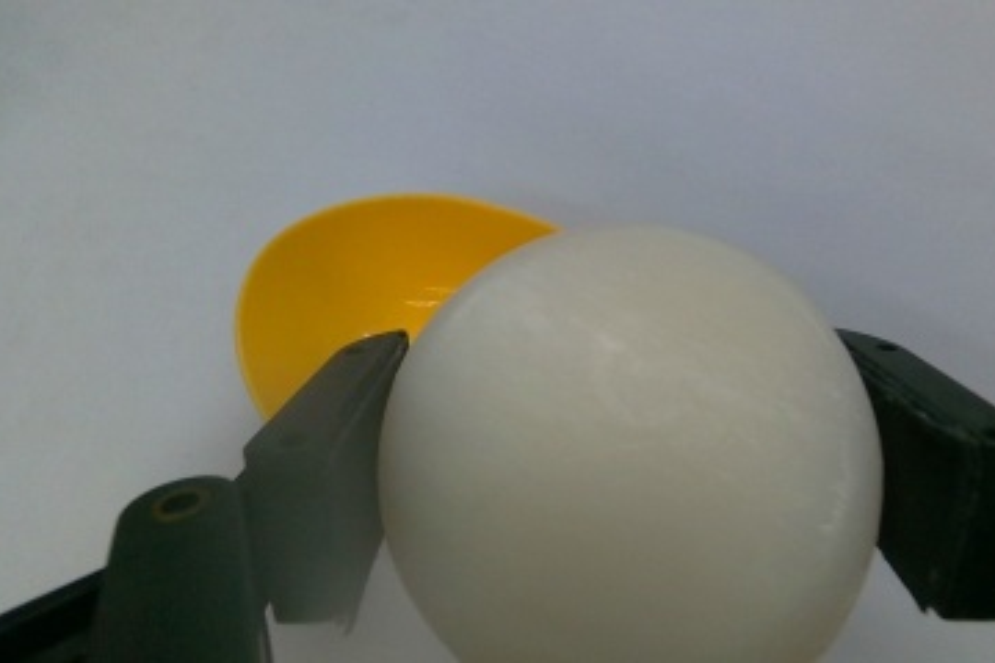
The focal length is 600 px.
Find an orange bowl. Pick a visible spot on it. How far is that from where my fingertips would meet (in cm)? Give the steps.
Where the fingertips would meet: at (607, 366), depth: about 11.2 cm
Orange bowl: at (349, 283), depth: about 15.9 cm
Forward = object depth - fingertip depth = 15.9 - 11.2 = 4.7 cm
Right of the fingertips: about -6.4 cm
Down from the fingertips: about -1.9 cm
Straight-line distance = sqrt(forward^2 + right^2 + down^2) = sqrt(4.7^2 + (-6.4)^2 + (-1.9)^2) = 8.2 cm
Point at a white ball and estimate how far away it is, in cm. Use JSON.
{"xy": [634, 443], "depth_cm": 6.9}
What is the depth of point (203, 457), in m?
0.19
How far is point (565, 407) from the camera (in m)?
0.07
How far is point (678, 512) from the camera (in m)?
0.07
